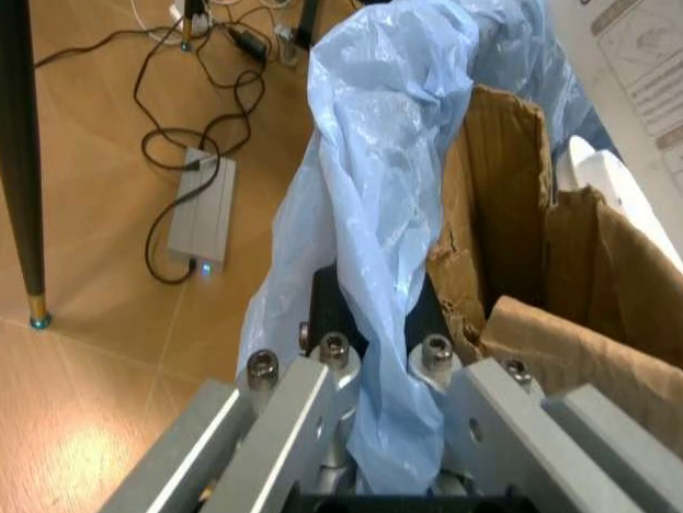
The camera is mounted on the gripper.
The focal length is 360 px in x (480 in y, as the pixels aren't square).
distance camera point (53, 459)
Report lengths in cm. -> 63.9
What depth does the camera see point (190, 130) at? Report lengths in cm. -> 103.1
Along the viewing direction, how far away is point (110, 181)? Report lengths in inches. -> 34.5
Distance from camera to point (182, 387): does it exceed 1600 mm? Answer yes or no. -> no
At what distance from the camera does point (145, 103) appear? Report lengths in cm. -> 100.3
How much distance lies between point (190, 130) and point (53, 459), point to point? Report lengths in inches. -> 27.0
